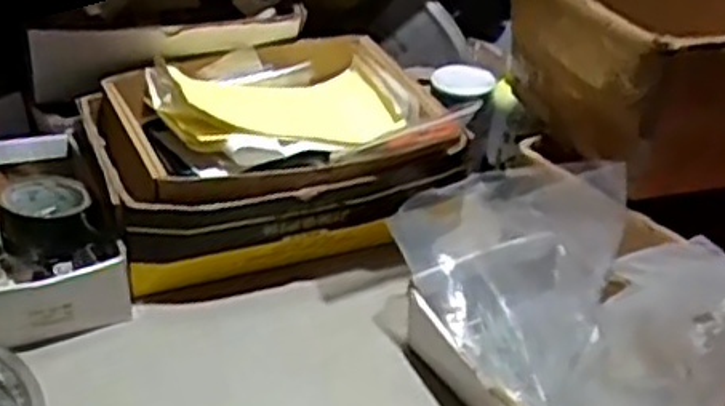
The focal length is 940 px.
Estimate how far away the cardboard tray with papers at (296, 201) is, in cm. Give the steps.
Endpoints: (114, 212), (468, 133)
Actual size ≈ 36.9 cm
Apparent size = √((468 − 114)² + (212 − 133)²) = 363 px
Depth = focal length × actual size / apparent size = 940 × 36.9 / 363 = 95.6 cm
